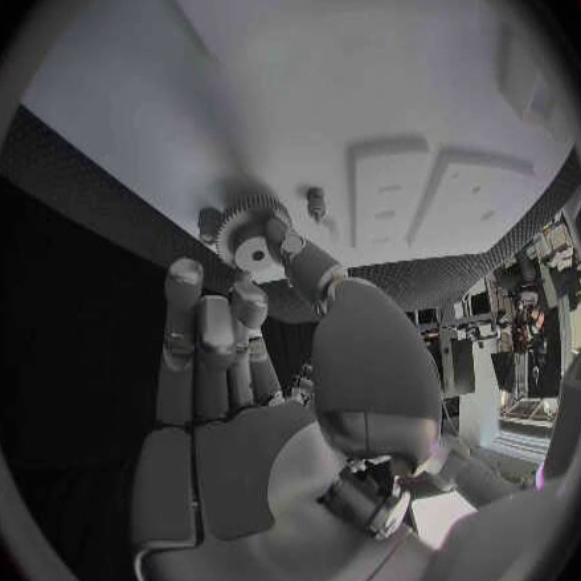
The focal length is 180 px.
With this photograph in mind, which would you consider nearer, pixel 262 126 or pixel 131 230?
pixel 262 126

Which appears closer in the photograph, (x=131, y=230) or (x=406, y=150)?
(x=406, y=150)

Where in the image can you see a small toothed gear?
(249, 241)

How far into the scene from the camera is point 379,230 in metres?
0.16

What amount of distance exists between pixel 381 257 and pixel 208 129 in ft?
0.74

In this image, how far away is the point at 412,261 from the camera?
9.18 inches

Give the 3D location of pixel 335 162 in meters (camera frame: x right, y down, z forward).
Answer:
(0.030, -0.068, 0.105)

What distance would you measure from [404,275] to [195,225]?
0.33 metres

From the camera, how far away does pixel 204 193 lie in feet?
0.41

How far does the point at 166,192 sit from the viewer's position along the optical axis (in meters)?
0.12

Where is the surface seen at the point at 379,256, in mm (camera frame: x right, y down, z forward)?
(119, -38, 222)

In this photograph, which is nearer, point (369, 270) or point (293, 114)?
point (293, 114)

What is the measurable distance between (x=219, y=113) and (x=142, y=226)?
5.73 inches

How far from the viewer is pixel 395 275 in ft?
0.94

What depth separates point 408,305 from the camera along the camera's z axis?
19.39 inches

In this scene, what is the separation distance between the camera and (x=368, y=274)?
285 millimetres

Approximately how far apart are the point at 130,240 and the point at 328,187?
23.3 centimetres

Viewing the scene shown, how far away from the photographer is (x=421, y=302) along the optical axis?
1.525 feet
